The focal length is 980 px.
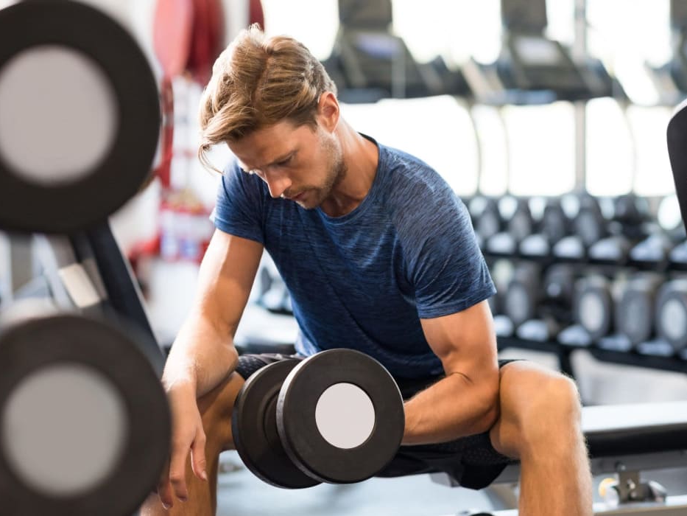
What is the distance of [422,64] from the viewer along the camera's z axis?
205 inches

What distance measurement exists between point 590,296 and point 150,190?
3745 mm

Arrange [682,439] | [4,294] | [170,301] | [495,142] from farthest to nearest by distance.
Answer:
[170,301], [495,142], [4,294], [682,439]

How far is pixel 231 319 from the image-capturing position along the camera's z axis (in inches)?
70.0

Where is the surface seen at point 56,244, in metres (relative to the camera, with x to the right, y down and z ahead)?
(-0.63, -0.03, 2.12)

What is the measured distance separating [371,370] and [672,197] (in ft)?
14.2

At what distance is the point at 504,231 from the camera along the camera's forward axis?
521cm

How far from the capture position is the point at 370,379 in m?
1.34

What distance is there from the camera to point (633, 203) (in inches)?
189

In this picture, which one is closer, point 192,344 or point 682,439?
point 192,344

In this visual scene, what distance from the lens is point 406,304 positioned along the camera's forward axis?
5.85 ft

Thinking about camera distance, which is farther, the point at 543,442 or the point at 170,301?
the point at 170,301

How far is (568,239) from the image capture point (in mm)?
4930

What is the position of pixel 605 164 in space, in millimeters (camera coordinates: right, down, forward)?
(1485, -532, 5577)

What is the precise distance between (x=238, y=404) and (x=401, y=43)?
3912mm

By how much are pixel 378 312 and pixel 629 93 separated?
12.6 feet

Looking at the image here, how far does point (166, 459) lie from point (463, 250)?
102cm

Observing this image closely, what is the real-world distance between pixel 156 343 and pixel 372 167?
644 millimetres

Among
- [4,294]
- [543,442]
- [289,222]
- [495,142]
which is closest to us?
[543,442]

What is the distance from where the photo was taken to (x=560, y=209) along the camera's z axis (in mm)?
4965

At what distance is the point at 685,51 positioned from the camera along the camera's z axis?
16.6ft

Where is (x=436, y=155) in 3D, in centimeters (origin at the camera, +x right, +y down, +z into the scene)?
(56, -62, 592)
